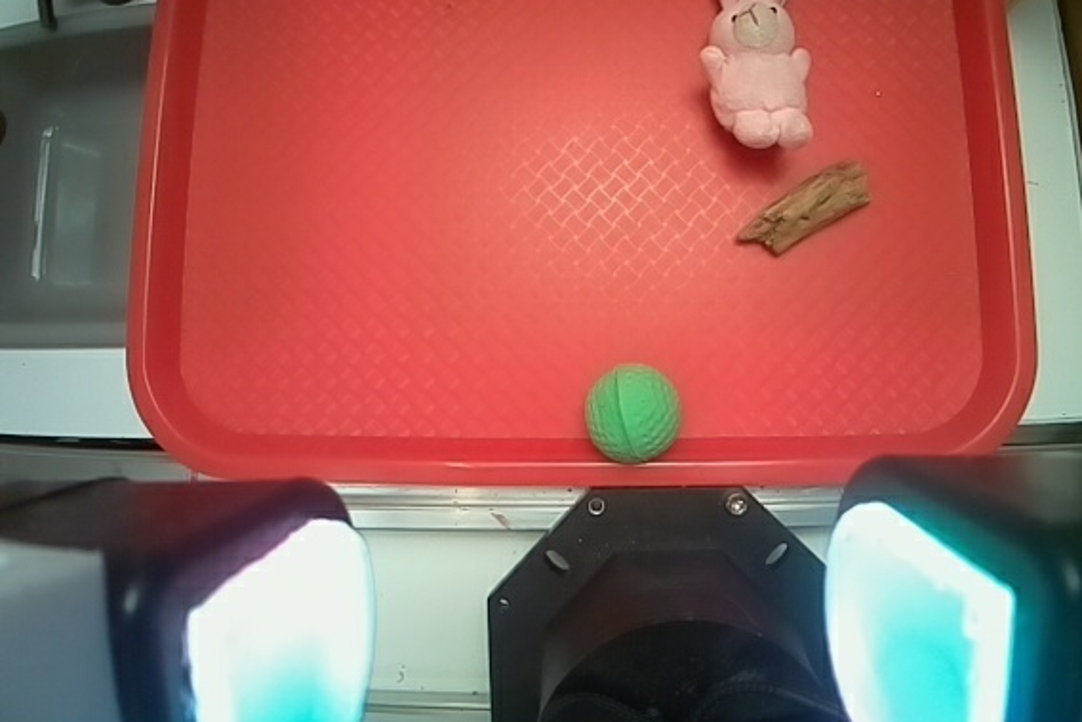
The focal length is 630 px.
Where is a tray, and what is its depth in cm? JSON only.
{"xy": [380, 204], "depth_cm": 29.9}
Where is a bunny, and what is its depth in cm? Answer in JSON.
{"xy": [759, 50], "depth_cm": 26.4}
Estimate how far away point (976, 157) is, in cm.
28.7
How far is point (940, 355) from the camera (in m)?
0.28
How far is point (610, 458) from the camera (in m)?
0.27
